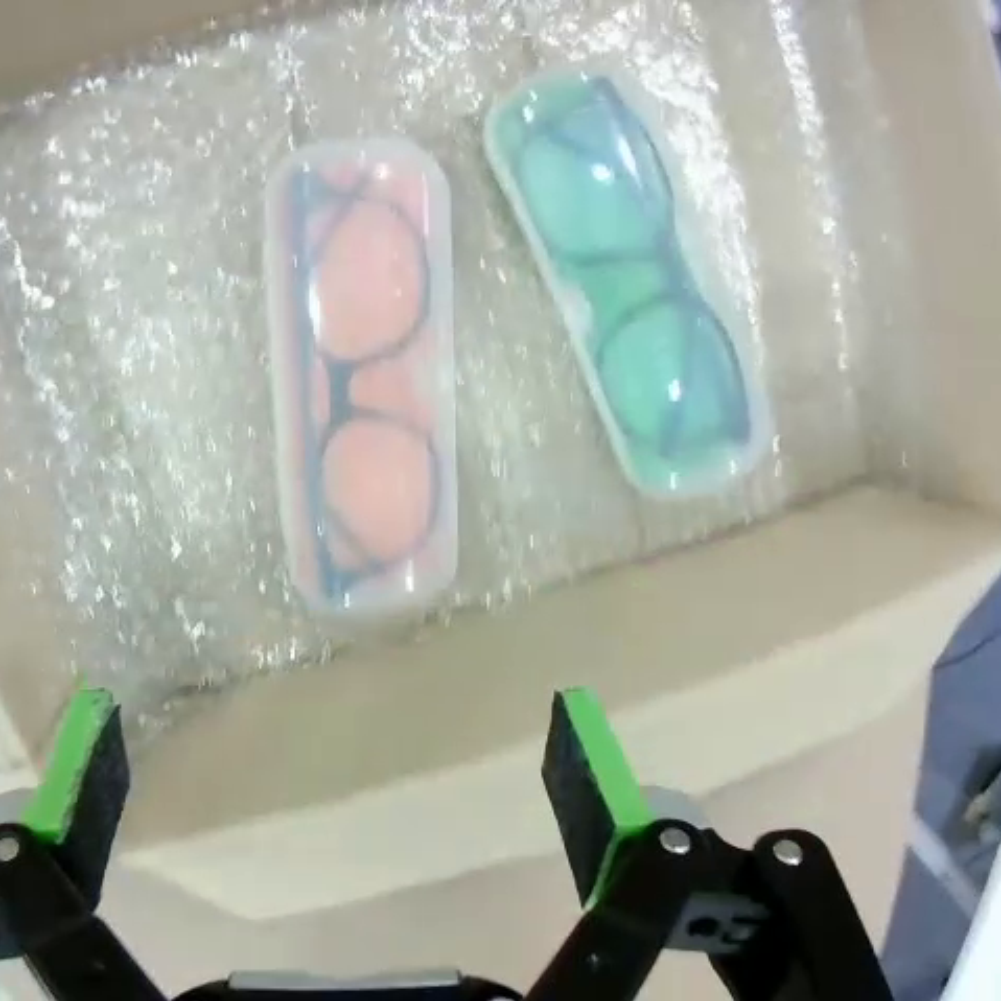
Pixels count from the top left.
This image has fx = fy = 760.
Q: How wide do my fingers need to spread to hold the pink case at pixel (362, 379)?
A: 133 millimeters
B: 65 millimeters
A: B: 65 millimeters
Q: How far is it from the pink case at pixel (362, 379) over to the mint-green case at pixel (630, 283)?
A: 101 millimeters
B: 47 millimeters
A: A: 101 millimeters
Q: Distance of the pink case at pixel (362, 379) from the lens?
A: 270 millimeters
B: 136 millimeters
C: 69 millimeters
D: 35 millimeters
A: A: 270 millimeters
